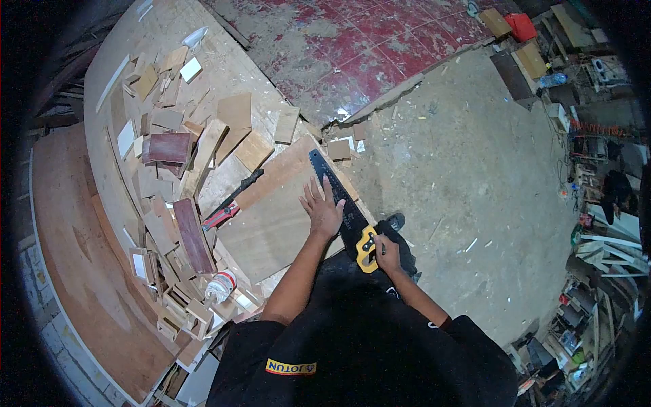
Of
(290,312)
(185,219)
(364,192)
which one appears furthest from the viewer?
(364,192)

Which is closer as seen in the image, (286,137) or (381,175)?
(286,137)

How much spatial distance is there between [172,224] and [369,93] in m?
1.205

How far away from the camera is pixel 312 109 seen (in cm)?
111.6

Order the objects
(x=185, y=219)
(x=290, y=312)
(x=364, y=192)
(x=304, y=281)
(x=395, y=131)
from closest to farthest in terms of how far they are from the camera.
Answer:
(x=290, y=312) < (x=304, y=281) < (x=185, y=219) < (x=395, y=131) < (x=364, y=192)

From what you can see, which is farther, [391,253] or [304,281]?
[391,253]

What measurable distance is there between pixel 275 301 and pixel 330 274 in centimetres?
19.5

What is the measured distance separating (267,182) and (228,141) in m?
0.192

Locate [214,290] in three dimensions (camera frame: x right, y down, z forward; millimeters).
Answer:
(-396, 259, 559)

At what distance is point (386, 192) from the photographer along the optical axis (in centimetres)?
136.8

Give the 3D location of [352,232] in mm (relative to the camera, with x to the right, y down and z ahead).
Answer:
(47, 67, 626)

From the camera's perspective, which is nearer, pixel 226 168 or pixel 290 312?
pixel 290 312

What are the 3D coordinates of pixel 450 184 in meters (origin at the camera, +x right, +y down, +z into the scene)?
(0.819, -0.192, 1.345)

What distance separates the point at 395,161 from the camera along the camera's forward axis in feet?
4.266

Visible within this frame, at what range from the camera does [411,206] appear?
137.5 centimetres

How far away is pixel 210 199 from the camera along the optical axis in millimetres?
624

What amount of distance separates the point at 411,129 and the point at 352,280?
1.114 m

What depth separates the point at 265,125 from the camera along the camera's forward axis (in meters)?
0.579

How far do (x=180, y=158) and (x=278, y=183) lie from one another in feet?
1.110

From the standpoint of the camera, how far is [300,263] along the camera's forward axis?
0.484 m

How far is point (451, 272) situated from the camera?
1536 millimetres

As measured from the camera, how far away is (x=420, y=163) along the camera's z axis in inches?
51.30

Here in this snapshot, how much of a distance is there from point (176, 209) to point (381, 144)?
1.180 metres
